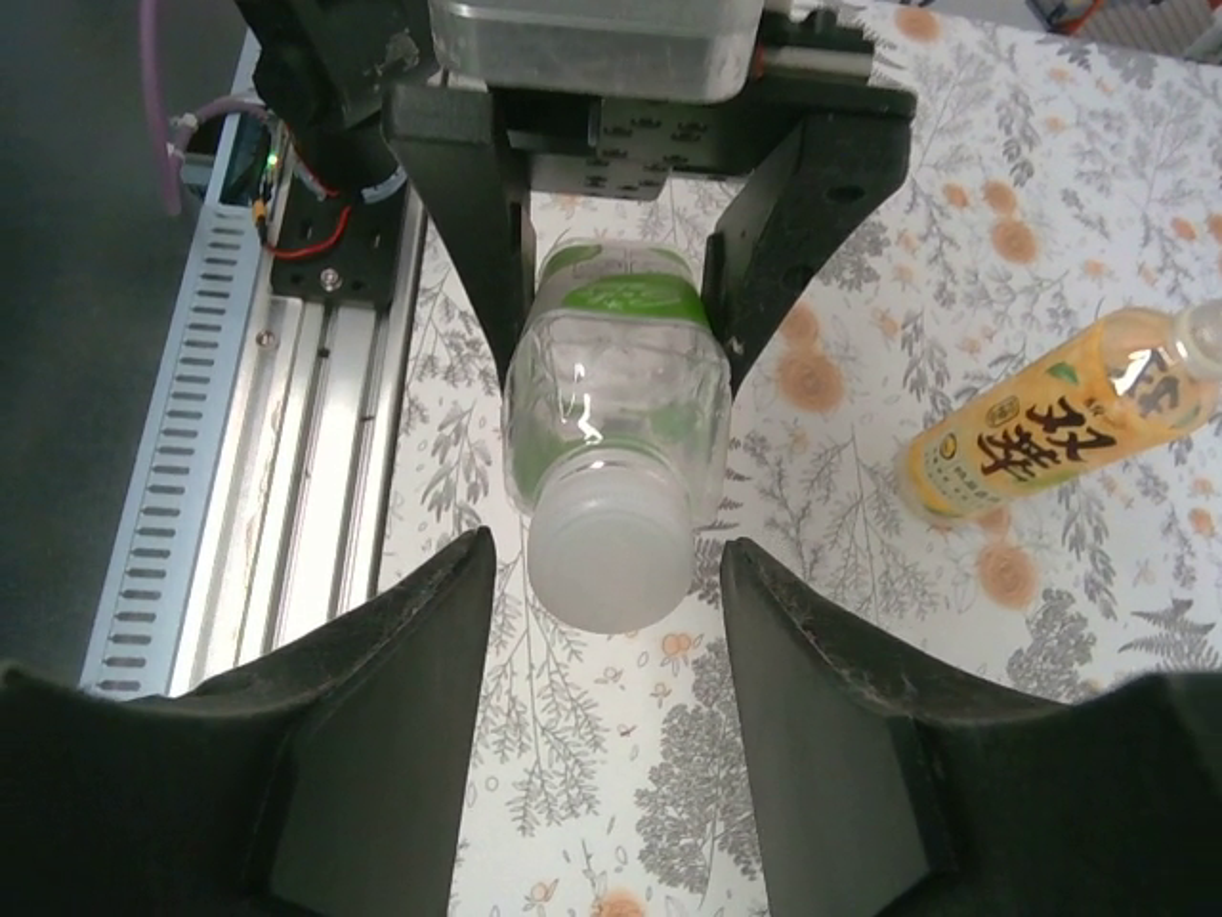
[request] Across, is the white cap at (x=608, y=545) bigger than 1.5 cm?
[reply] Yep
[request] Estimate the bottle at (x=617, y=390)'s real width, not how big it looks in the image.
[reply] 5.3 cm
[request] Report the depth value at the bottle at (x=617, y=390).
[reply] 16.7 cm
